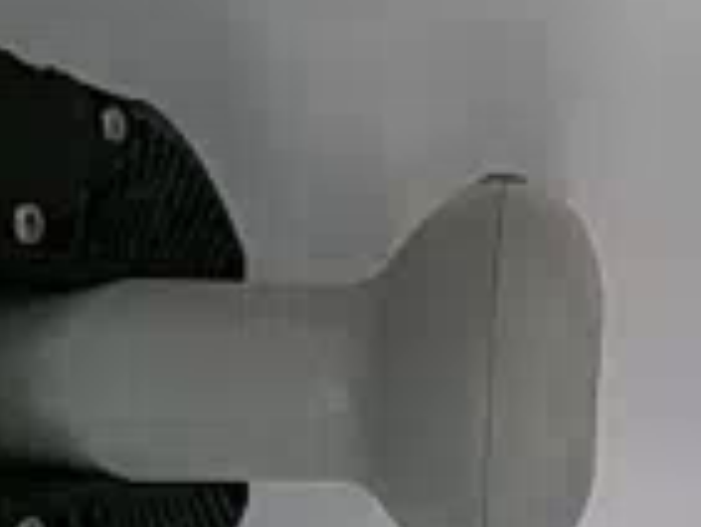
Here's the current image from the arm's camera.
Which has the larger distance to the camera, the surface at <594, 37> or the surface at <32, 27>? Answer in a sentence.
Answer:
Comparing how far the surface at <594, 37> and the surface at <32, 27> are from the camera, the farther is the surface at <594, 37>.
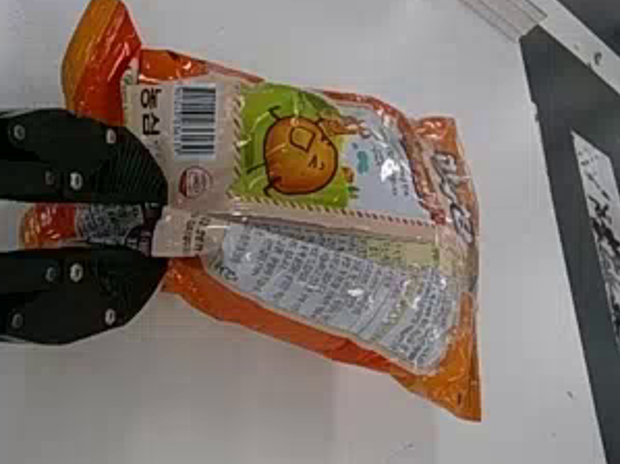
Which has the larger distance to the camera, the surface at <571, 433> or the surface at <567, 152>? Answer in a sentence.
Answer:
Comparing how far the surface at <571, 433> and the surface at <567, 152> are from the camera, the farther is the surface at <567, 152>.
